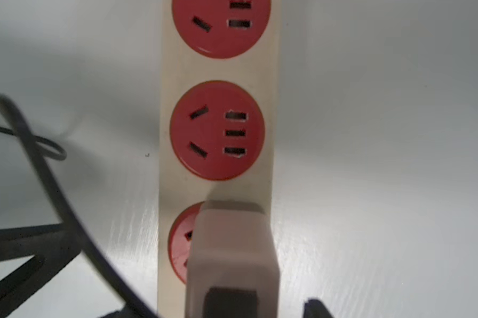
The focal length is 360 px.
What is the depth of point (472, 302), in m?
0.171
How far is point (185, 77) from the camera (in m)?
0.140
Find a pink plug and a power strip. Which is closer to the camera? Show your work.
Pink plug: at (231, 252), depth ≈ 9.8 cm
Power strip: at (220, 69), depth ≈ 13.8 cm
Comparison: 9.8 < 13.8
Closer: pink plug
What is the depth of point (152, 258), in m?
0.179
